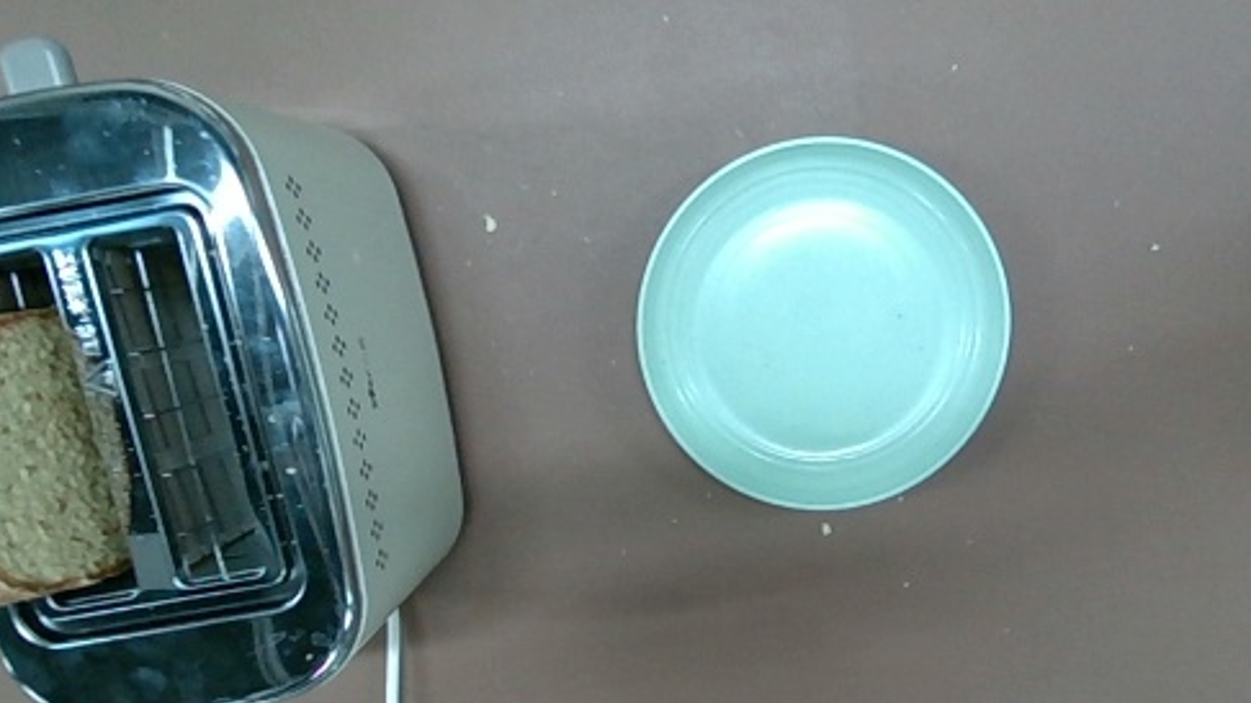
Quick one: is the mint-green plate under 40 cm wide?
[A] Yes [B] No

A

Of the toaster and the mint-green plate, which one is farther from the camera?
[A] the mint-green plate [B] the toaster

A

